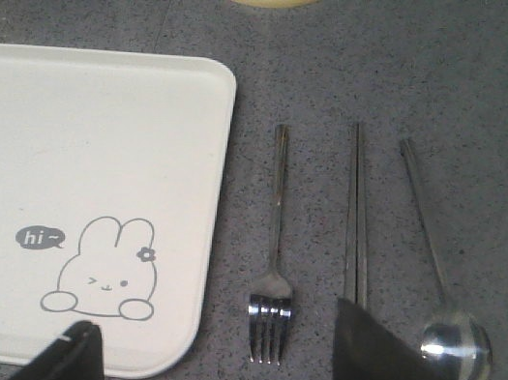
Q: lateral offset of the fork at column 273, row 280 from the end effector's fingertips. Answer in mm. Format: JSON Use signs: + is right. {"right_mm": 33}
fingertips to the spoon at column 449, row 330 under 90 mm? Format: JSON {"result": false}
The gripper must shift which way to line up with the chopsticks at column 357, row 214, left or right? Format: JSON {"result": "right"}
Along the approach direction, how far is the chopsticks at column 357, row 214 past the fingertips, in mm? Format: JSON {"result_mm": 202}
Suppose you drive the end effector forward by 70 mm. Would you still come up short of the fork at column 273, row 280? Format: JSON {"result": true}
